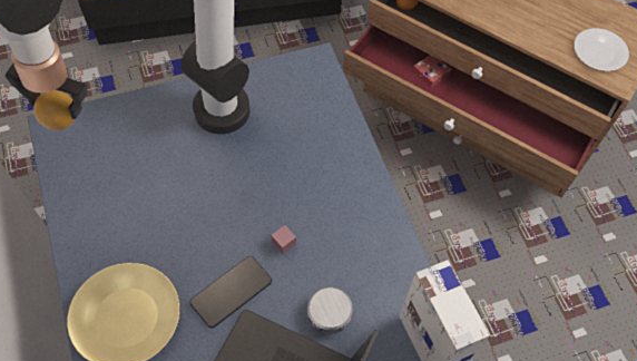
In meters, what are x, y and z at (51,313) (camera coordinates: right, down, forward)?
(-0.654, 0.327, 1.690)

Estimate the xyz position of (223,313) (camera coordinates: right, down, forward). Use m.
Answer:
(-0.180, 0.253, 1.298)

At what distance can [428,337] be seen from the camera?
3.873ft

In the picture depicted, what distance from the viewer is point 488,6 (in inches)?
75.09

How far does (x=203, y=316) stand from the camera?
1293mm

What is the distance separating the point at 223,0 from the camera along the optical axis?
1.233 m

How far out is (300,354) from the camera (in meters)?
1.257

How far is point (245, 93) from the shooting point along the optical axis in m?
1.530

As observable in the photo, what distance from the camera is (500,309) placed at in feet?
6.580

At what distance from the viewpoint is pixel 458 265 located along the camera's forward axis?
207.3 cm

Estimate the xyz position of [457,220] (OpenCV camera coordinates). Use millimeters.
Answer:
(437, 125, 2152)

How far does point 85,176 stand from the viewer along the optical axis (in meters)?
1.449

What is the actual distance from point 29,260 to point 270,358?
718 mm

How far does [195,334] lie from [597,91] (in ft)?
4.224
